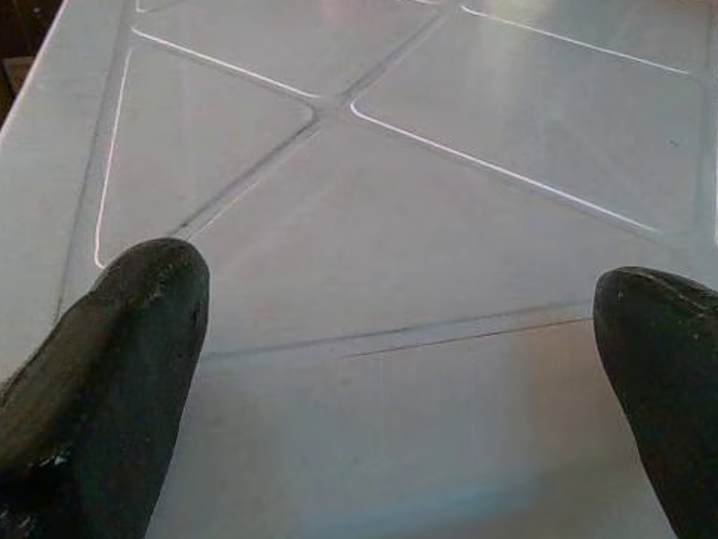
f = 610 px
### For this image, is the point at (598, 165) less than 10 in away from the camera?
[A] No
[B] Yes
[B] Yes

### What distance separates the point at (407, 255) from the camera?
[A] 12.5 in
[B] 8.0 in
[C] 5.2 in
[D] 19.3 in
[C] 5.2 in

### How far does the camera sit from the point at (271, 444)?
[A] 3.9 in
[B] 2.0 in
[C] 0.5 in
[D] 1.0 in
[A] 3.9 in

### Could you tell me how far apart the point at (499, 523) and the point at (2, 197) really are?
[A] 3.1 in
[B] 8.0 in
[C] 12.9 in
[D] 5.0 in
[D] 5.0 in

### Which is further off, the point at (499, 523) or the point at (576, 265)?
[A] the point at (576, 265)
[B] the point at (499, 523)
[A] the point at (576, 265)

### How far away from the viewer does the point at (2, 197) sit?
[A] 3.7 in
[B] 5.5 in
[B] 5.5 in

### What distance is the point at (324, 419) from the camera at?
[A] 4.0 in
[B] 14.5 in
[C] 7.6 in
[A] 4.0 in

